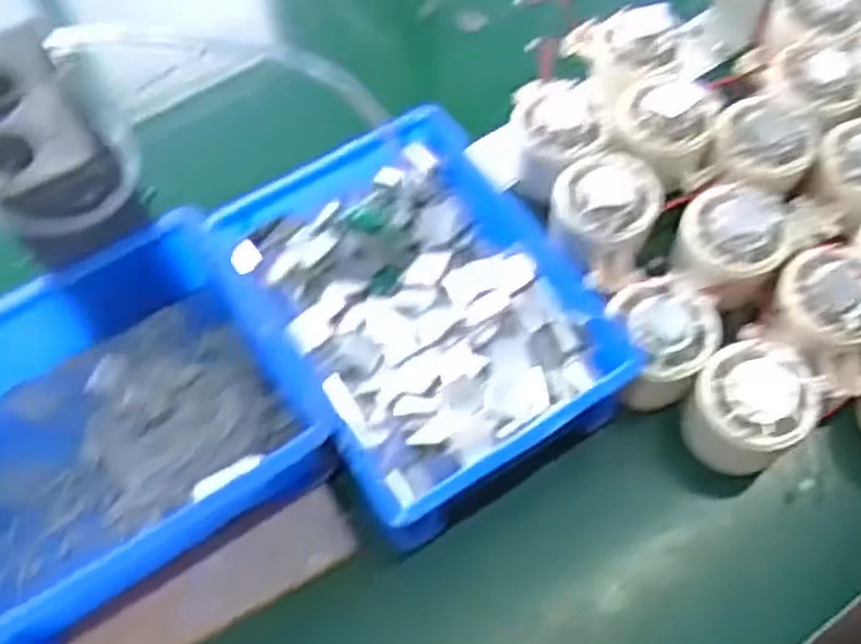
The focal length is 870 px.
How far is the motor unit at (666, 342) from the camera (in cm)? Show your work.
Edges: (665, 274), (664, 407)
Actual span: about 7.1 cm
Apparent span = sqrt((665 - 664)^2 + (407 - 274)^2) = 133 px
Depth = focal length * actual span / apparent span = 870 * 7.1 / 133 = 46.4 cm
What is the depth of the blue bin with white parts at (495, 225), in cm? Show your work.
Edges: (335, 150), (516, 462)
Actual span: about 19.2 cm
Apparent span = sqrt((516 - 335)^2 + (462 - 150)^2) = 361 px
Depth = focal length * actual span / apparent span = 870 * 19.2 / 361 = 46.3 cm
